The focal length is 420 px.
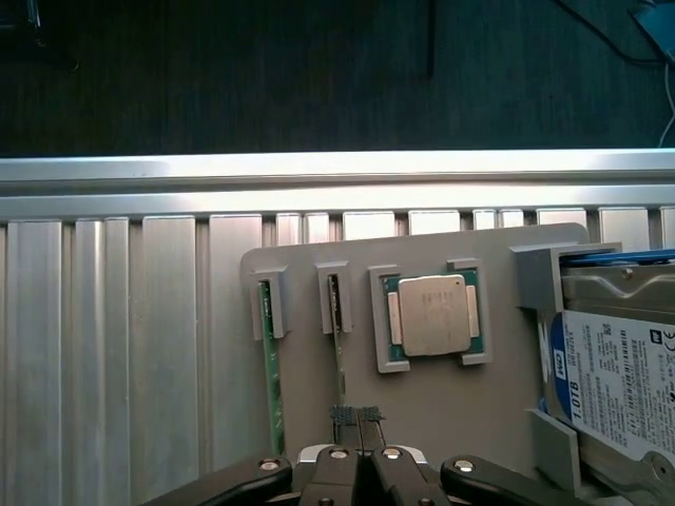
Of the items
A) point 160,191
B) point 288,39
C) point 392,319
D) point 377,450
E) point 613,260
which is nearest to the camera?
point 377,450

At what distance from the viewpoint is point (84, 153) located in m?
1.082

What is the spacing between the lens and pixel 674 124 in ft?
3.872

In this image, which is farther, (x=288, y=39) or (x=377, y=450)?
(x=288, y=39)

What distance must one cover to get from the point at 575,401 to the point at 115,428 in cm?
25.3

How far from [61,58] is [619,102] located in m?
1.536

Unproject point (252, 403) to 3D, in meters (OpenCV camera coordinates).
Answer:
(-0.049, 0.084, 0.241)

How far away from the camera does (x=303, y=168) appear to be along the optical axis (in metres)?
0.252

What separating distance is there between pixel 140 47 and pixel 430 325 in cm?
122.2

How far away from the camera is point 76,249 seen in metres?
0.245

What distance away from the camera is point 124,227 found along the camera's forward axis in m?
0.246

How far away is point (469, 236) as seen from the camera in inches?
9.73

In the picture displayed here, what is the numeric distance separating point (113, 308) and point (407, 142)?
100.6 centimetres

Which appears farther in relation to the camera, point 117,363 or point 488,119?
point 488,119

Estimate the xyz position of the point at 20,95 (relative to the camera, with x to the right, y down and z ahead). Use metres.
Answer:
(-0.836, -0.430, 1.086)

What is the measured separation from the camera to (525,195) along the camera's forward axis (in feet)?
0.842

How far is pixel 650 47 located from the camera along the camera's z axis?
3.955 feet

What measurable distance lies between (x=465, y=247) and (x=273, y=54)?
3.512 ft

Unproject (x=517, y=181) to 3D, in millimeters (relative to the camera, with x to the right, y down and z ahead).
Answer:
(114, -48, 260)

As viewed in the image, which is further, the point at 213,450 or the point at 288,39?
the point at 288,39

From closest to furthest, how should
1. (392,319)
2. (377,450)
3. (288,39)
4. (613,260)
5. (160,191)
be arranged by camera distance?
(377,450) < (613,260) < (392,319) < (160,191) < (288,39)

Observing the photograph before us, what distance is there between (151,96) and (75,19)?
0.301m

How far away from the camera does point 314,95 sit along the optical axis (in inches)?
44.35
